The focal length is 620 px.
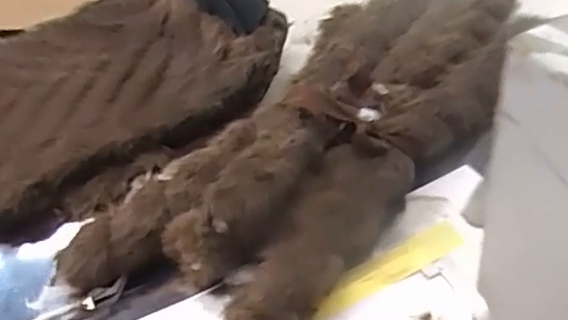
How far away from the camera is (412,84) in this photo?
500 millimetres

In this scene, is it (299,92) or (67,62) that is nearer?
(299,92)

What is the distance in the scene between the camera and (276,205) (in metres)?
0.397

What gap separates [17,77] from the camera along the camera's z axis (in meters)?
0.600

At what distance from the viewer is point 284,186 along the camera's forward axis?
404mm

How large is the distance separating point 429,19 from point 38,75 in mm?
376

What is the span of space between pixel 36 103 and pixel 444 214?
0.368 metres

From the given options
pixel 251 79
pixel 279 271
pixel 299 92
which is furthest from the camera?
pixel 251 79

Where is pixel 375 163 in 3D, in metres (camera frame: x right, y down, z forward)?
(0.063, 0.002, 0.425)

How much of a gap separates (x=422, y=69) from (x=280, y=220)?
0.200 m

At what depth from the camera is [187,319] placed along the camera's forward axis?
408mm

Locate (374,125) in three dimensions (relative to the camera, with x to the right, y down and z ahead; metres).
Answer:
(0.064, -0.024, 0.441)

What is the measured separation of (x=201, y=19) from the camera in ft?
1.861

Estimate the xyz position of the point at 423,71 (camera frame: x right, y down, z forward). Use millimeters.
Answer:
(115, -73, 508)

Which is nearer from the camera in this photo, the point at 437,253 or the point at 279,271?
the point at 279,271

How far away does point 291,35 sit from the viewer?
64.8cm

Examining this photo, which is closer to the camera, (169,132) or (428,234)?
(428,234)

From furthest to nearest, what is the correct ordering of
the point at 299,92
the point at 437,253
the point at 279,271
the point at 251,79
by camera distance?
the point at 251,79 → the point at 299,92 → the point at 437,253 → the point at 279,271

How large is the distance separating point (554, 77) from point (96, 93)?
474mm

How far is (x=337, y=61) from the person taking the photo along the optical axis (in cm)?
50.6

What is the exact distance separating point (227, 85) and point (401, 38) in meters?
0.165

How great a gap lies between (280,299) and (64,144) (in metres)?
0.232

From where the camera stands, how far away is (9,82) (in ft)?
1.972
